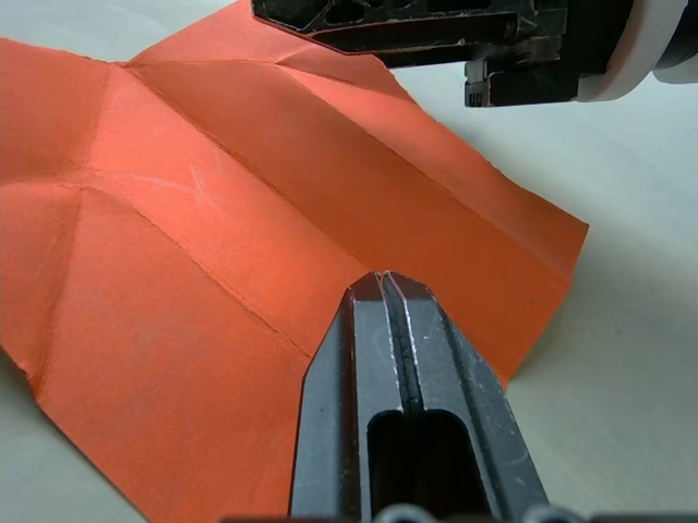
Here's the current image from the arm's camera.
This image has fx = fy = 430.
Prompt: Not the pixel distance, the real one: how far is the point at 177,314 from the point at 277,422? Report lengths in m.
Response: 0.032 m

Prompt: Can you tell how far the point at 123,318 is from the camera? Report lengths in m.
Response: 0.089 m

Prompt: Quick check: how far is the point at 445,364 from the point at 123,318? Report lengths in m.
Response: 0.067 m

